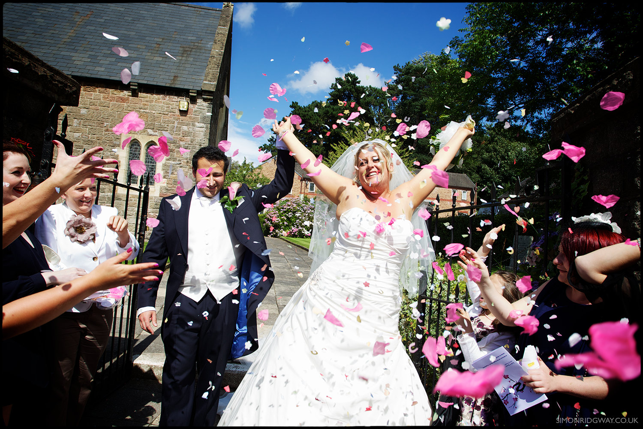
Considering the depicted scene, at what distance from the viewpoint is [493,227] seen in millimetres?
2562

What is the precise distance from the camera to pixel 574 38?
1085 cm

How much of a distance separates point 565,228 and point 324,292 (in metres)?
1.60

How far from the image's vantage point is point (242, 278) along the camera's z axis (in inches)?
111

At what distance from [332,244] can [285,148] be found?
2.94ft

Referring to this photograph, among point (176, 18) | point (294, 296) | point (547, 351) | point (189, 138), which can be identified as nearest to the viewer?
point (547, 351)

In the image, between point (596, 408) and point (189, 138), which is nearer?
point (596, 408)

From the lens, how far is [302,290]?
2574mm

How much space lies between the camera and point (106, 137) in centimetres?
1424

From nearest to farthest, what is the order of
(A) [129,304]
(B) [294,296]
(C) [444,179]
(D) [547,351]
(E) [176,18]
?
(D) [547,351]
(C) [444,179]
(B) [294,296]
(A) [129,304]
(E) [176,18]

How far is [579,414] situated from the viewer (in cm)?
175

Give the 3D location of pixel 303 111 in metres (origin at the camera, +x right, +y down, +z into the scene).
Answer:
(-1.74, -9.82, 32.78)

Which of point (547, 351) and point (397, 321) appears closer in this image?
point (547, 351)

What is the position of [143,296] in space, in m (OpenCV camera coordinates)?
(-1.39, 0.64, 2.68)

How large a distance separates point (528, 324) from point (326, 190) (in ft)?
5.06

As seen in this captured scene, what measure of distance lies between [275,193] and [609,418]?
2.45 metres

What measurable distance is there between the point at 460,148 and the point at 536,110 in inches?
464

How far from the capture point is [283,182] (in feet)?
9.28

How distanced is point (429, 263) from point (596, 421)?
1.49m

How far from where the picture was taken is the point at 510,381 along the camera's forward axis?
1981 millimetres

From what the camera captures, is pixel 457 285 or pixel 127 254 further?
pixel 457 285

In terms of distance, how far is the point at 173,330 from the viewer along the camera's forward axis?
2.58 m

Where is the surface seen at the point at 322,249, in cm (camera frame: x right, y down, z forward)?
(1, 30, 299)
